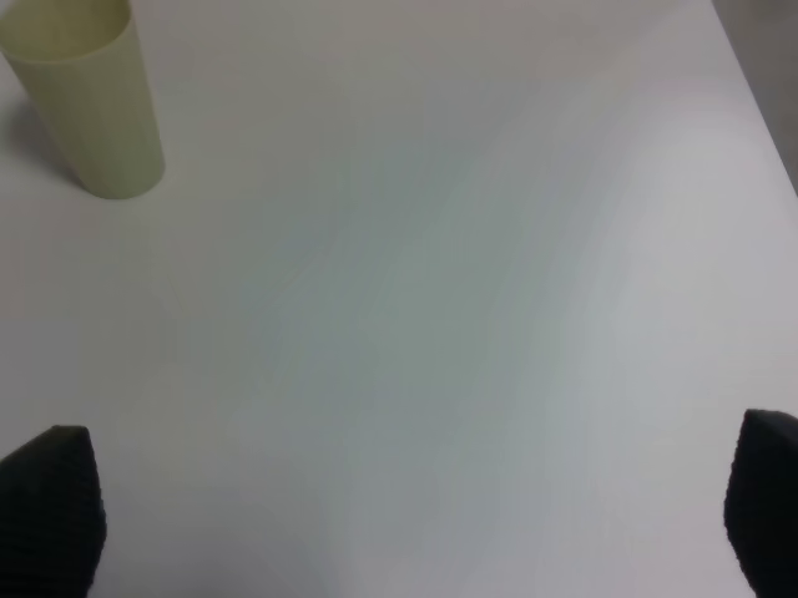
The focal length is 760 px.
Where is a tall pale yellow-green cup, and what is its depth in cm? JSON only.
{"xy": [104, 148], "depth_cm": 43.1}
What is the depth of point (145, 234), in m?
0.460
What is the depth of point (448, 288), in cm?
45.5
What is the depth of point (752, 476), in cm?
11.7
